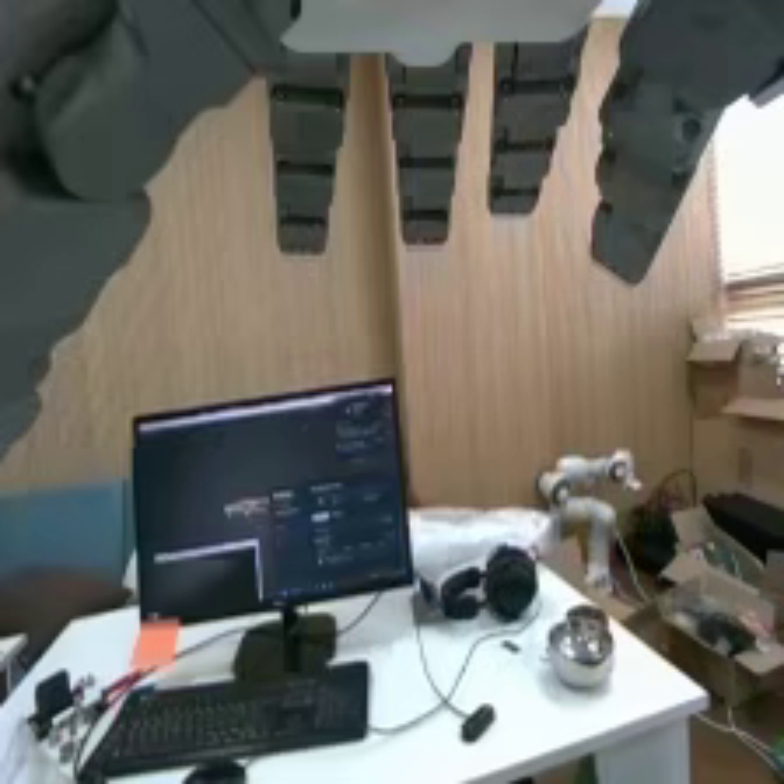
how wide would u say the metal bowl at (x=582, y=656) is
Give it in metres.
~0.098m
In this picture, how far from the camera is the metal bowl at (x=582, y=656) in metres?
~0.794m
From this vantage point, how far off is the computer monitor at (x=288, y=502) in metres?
~0.974m
